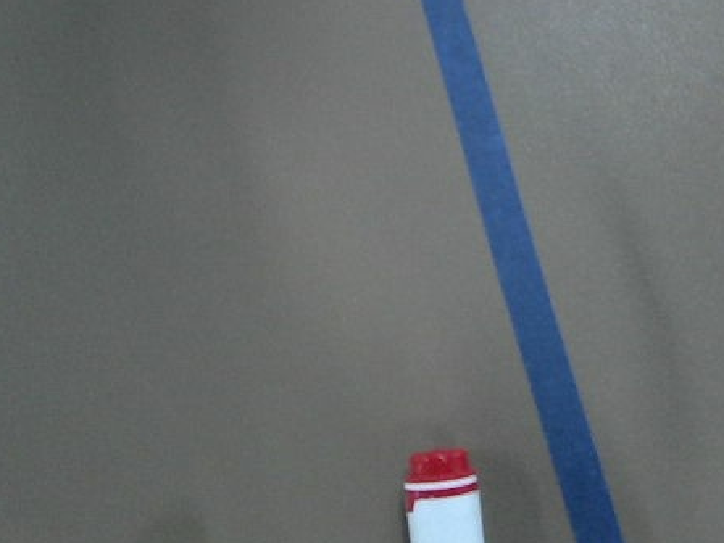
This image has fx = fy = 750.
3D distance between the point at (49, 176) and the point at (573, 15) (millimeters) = 136
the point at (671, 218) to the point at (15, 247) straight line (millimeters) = 158
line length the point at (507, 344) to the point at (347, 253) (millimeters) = 43
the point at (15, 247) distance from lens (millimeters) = 192
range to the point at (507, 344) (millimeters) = 167
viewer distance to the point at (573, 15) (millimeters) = 177
